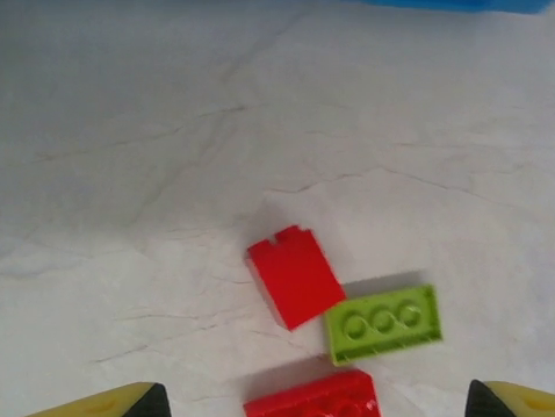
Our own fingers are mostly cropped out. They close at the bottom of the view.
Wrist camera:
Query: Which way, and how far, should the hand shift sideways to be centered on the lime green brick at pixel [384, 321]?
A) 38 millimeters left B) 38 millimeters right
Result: B
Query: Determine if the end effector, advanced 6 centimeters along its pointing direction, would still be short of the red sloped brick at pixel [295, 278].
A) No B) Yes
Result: B
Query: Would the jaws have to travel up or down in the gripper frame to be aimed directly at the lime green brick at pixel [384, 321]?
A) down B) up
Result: A
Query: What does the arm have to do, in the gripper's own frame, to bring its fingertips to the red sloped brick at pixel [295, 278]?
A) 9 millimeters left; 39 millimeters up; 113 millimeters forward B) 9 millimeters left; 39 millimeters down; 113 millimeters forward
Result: B
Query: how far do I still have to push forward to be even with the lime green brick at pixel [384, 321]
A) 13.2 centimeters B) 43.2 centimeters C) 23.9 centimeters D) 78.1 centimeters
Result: A
